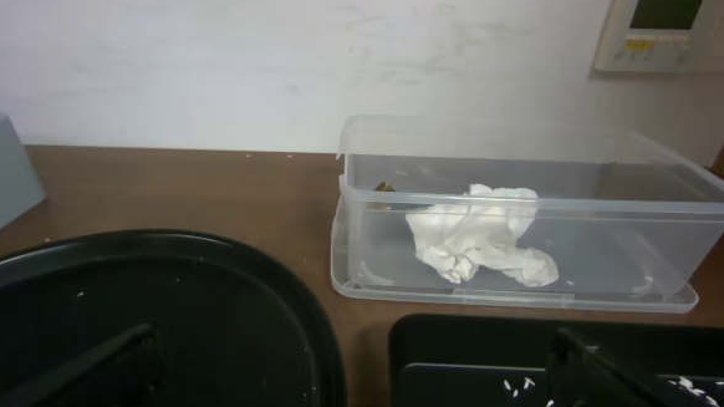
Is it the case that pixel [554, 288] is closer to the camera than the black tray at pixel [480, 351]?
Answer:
No
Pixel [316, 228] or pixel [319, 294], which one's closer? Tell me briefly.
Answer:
Pixel [319, 294] is nearer.
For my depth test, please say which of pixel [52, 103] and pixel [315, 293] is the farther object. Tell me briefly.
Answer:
The more distant is pixel [52, 103].
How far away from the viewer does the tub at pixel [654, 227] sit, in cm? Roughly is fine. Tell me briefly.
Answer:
I'd estimate 32 cm.
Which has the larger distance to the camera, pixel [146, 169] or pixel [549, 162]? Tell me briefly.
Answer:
Pixel [146, 169].
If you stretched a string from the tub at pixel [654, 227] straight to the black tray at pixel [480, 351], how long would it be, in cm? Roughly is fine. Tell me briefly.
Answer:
The distance is about 17 cm.
